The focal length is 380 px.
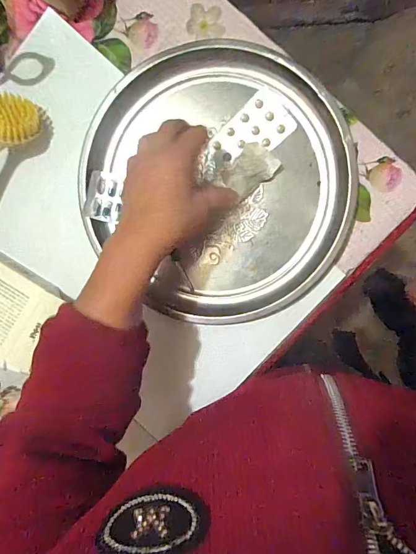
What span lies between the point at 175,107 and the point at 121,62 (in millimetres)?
81

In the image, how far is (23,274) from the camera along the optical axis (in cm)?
43.3

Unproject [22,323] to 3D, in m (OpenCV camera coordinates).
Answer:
(-0.212, 0.053, 0.434)

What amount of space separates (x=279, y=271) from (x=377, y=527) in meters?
0.304

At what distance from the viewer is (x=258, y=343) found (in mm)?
440

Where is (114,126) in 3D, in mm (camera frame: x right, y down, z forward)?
(-104, -167, 420)

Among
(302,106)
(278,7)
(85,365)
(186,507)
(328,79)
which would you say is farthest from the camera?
(328,79)

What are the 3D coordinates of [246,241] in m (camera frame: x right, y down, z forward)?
(0.044, -0.040, 0.428)

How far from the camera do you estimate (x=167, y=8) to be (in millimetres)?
421

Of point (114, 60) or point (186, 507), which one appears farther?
point (114, 60)

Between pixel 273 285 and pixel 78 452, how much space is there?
0.257 m

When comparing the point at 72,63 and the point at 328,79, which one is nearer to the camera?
the point at 72,63

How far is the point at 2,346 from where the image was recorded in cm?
43.6

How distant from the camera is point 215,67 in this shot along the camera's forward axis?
40.7 cm

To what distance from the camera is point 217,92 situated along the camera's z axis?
0.415 m

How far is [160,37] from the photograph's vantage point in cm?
42.5

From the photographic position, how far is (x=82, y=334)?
0.309 meters

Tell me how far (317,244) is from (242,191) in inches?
3.97

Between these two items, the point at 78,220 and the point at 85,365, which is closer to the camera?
the point at 85,365

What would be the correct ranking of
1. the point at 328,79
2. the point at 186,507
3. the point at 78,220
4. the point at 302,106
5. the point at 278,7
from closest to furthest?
1. the point at 186,507
2. the point at 302,106
3. the point at 78,220
4. the point at 278,7
5. the point at 328,79

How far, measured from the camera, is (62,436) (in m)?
0.275

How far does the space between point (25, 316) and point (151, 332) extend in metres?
0.145

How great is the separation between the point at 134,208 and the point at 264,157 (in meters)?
0.168
